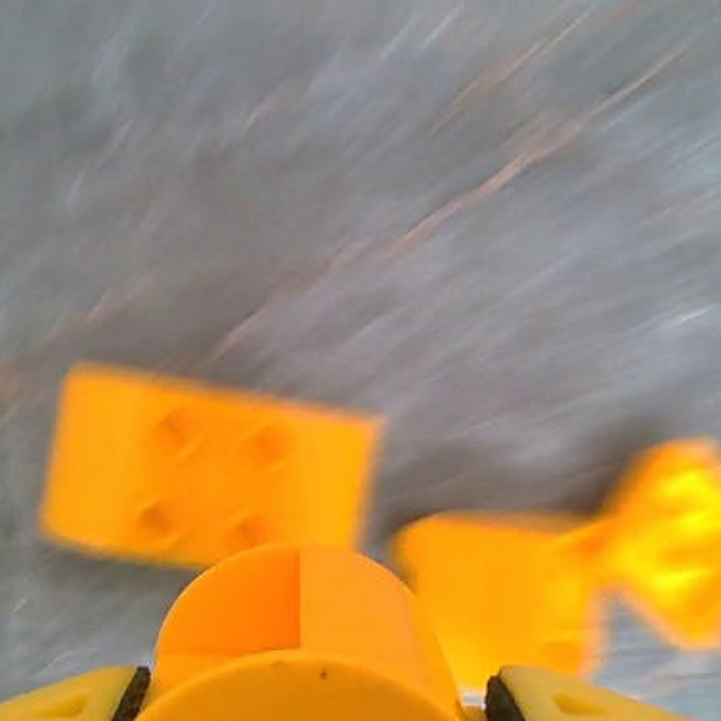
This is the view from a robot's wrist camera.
Is the orange lego brick located at x=173, y=471 small enough across to fit a 1.4cm opening?
No.

Tell me the actual length of the orange lego brick located at x=173, y=471. In cm, please. Number only.
6.0

Depth of the orange lego brick located at x=173, y=471 from the viewer (cm)? Number only.
13.5

